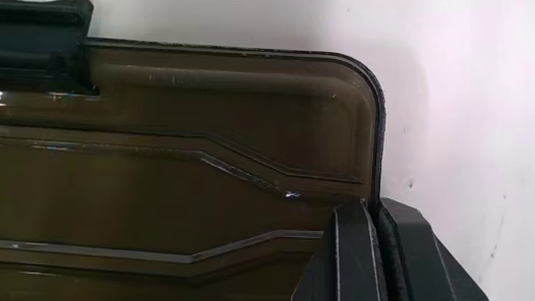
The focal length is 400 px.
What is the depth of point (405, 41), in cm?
11.0
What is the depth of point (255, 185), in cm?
10.0
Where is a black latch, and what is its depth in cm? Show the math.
Pixel: (40, 37)
Opposite edges: (44, 2), (44, 91)
Size in pixels = 91 - 2 = 89 px
Real size ~ 2.3 cm
Distance = focal length * real size / size in pixels = 400 * 2.3 / 89 = 10.3 cm
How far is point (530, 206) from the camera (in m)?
0.11
